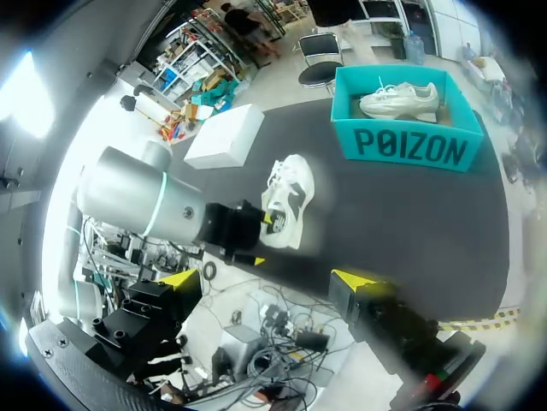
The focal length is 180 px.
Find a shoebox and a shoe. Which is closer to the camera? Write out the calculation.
Shoebox: pixel (410, 141), depth ≈ 30.2 cm
Shoe: pixel (286, 201), depth ≈ 45.9 cm
Depths: 30.2 < 45.9
Closer to the camera: shoebox
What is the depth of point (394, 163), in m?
0.40
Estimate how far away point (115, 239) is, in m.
2.71
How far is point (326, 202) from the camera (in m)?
0.48
